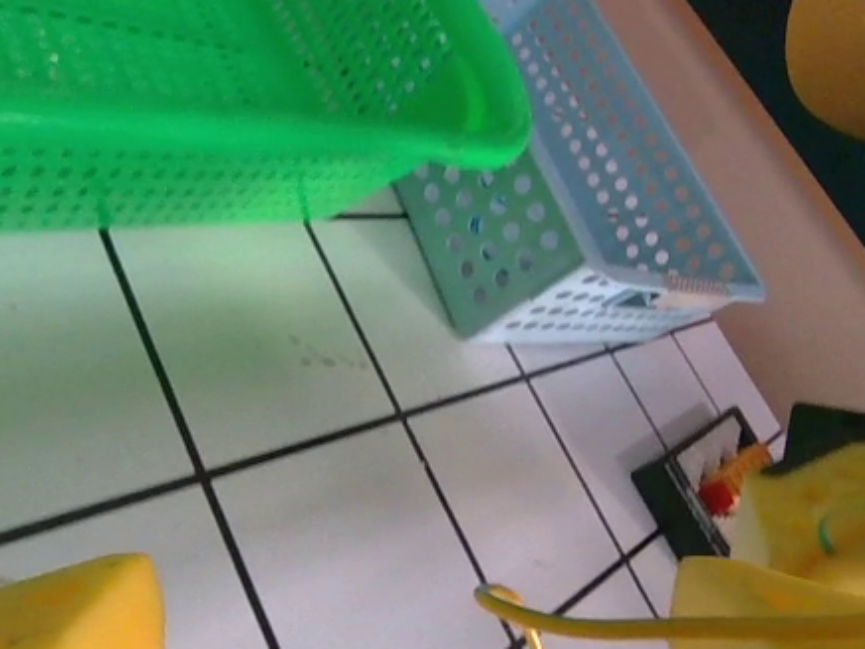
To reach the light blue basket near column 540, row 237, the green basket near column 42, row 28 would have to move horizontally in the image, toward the right.
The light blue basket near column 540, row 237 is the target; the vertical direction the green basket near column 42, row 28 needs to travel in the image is down.
